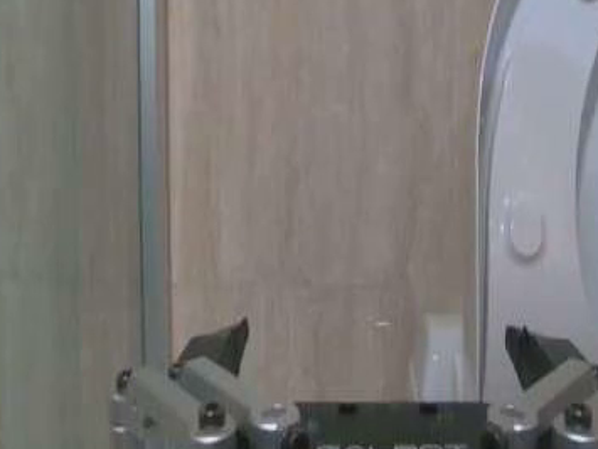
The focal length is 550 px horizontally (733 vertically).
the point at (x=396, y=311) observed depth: 30 in.
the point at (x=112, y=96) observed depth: 29 in.
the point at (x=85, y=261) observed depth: 28 in.
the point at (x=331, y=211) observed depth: 28 in.
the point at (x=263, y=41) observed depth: 29 in.
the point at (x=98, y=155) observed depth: 29 in.
